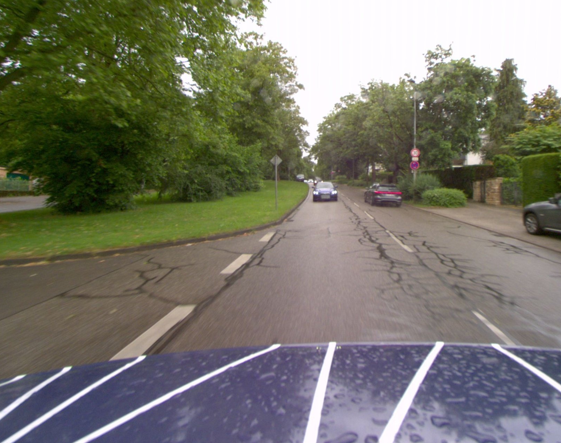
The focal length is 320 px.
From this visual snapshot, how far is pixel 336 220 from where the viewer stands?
13040 mm

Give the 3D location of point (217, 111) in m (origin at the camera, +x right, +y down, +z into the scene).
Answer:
(-2.52, -4.63, 13.47)

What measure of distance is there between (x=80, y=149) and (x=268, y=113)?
25902mm

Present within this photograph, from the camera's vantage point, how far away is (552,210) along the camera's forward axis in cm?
750

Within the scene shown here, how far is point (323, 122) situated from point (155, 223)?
2099 inches

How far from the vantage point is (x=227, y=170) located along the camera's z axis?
26.4 meters

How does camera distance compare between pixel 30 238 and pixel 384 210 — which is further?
pixel 384 210

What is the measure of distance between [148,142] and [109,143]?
5.06 feet

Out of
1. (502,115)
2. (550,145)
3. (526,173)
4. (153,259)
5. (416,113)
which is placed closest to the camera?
(153,259)

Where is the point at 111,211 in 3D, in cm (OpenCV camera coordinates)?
(-820, -64, 1762)

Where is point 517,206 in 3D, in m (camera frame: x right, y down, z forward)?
(12.49, -0.71, 14.90)

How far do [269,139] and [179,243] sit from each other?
2815 centimetres

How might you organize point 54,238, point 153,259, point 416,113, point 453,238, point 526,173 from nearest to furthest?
point 153,259
point 453,238
point 54,238
point 526,173
point 416,113

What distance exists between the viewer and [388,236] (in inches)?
344

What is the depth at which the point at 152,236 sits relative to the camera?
9.94m

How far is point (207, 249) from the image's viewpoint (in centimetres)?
870

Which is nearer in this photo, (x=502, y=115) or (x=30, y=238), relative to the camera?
(x=30, y=238)

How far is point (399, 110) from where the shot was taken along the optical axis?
20.5 meters

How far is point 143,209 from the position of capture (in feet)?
64.2

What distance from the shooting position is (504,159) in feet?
64.8

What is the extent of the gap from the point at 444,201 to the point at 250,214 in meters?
11.2

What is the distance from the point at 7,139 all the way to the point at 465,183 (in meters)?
31.2
